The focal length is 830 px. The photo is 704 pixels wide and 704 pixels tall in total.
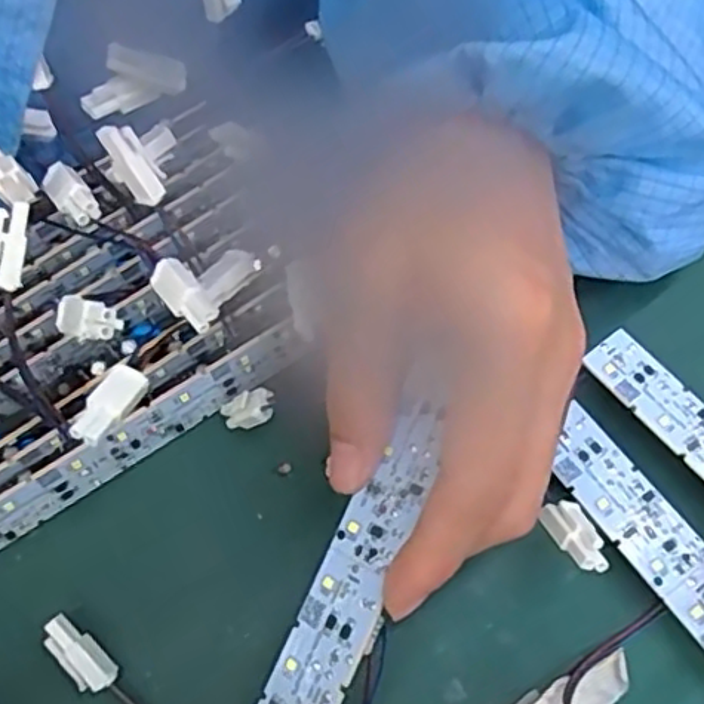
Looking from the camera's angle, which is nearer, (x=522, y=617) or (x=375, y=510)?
(x=375, y=510)

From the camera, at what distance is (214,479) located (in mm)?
287

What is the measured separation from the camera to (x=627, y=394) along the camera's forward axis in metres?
0.279

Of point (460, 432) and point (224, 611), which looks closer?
point (460, 432)

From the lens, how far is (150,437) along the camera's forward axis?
0.922ft

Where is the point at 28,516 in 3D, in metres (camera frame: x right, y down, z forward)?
(-0.106, 0.054, 0.273)

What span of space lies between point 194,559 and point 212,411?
5.0cm

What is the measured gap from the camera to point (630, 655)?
0.259 meters

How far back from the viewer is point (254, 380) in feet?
0.956

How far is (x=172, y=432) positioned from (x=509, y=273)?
134mm

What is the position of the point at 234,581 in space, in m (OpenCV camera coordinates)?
(-0.039, 0.075, 0.275)

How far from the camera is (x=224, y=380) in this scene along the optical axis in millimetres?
283

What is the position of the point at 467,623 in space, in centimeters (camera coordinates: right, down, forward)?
(3.6, 8.6, 26.7)

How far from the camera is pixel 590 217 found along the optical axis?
0.277 m

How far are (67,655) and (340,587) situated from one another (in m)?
0.089

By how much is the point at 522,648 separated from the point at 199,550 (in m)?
0.108

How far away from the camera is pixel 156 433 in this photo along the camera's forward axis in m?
0.281

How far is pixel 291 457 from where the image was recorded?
28.9 centimetres

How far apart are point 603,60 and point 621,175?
0.048 m

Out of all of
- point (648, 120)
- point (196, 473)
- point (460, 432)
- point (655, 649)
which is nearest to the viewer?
point (460, 432)

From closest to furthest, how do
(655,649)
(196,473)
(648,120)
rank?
(648,120), (655,649), (196,473)

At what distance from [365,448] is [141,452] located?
91 millimetres

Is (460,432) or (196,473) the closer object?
(460,432)
